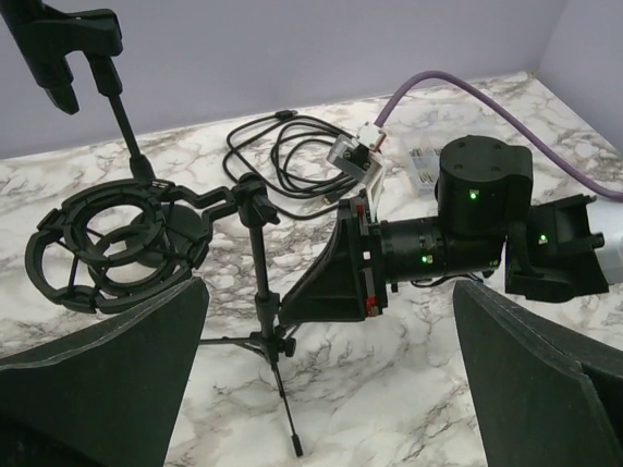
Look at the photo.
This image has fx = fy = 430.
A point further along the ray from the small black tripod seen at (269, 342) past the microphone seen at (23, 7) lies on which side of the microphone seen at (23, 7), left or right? left
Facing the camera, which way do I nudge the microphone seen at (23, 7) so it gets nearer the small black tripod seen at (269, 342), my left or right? left
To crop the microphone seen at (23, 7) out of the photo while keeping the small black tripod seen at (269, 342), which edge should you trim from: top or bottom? top
